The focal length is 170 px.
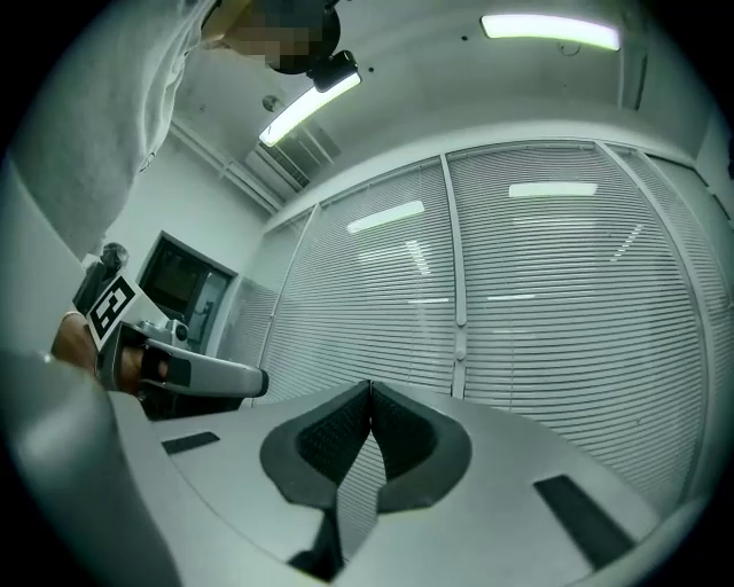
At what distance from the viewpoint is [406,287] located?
28.19 inches

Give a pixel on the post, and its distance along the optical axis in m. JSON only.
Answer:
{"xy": [459, 333], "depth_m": 0.512}

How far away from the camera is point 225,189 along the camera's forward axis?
186.5 centimetres

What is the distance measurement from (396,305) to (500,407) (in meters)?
0.509

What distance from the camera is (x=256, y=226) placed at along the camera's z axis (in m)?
2.313

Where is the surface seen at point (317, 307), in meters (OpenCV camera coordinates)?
(-0.292, 0.079, 0.946)

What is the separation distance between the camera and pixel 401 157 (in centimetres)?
113.7

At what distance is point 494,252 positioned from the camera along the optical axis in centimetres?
55.6

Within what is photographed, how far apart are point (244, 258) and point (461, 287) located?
2.719 meters

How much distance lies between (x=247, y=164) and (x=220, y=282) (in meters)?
1.776

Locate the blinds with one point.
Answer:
(574, 333)

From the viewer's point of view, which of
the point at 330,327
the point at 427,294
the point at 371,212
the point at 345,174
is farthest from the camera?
the point at 345,174

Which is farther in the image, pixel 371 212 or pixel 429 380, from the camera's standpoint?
pixel 371 212

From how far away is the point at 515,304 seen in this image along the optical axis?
45.6 cm

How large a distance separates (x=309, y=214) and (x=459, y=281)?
5.076ft

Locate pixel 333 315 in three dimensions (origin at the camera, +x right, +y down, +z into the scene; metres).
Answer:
(-0.182, 0.112, 0.860)

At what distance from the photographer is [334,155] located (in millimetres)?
2140

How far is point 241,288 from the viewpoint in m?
1.813

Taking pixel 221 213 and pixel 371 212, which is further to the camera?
pixel 221 213

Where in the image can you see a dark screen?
(184, 287)
